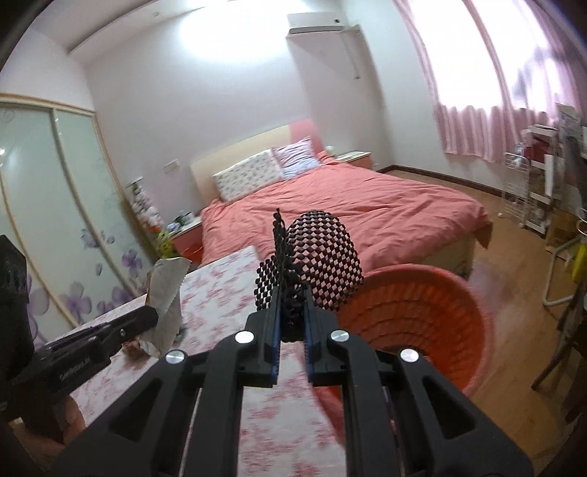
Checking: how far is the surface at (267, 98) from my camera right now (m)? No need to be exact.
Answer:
Somewhere near 2.21 meters.
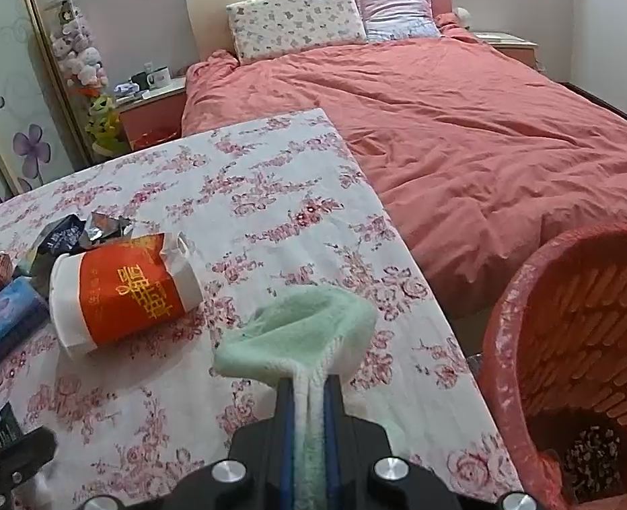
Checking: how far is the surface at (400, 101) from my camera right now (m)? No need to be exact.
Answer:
Somewhere near 1.22 meters.
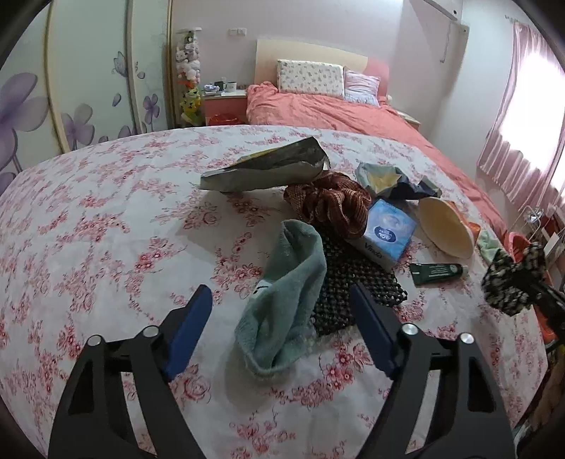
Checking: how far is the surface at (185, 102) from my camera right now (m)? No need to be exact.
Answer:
Somewhere near 1.74 meters.
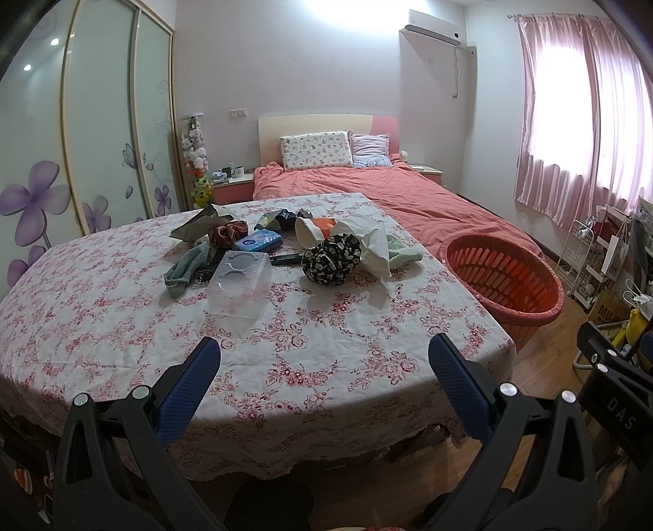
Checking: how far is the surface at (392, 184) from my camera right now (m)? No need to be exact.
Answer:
Somewhere near 1.84 meters.
